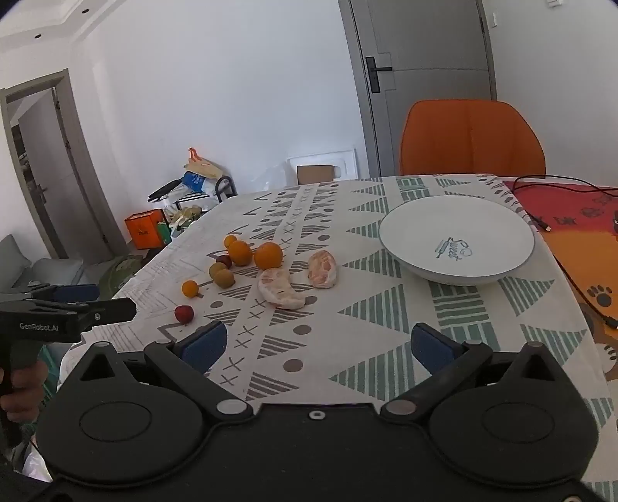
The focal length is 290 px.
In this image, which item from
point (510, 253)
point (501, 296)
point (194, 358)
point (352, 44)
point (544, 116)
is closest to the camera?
point (194, 358)

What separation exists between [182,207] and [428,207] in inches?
80.88

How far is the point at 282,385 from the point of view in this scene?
241 mm

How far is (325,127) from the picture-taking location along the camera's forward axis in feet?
5.695

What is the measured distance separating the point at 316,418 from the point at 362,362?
0.688 ft

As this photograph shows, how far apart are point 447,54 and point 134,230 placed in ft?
9.599

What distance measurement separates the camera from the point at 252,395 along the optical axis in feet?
0.773

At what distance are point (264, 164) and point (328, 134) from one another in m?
0.508

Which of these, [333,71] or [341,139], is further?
[341,139]

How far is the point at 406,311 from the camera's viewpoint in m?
0.290

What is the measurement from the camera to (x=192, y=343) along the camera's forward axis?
99 mm

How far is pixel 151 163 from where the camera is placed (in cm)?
211.1

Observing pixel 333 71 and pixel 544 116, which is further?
pixel 333 71

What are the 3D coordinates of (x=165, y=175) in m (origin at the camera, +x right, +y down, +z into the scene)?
(-1.301, -0.681, 2.153)

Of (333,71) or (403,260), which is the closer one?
(403,260)

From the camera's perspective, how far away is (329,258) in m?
0.368

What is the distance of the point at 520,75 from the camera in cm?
96.3

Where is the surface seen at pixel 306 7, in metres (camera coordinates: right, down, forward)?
(-0.074, -1.537, 1.290)

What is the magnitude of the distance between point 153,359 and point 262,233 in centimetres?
43.8

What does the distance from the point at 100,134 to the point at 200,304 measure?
2723mm

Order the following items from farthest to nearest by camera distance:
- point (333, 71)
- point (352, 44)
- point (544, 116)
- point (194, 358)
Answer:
point (333, 71) → point (352, 44) → point (544, 116) → point (194, 358)

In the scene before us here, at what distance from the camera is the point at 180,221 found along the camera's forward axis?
190.2 cm

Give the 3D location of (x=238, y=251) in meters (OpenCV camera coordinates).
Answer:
(-0.118, -0.005, 0.419)
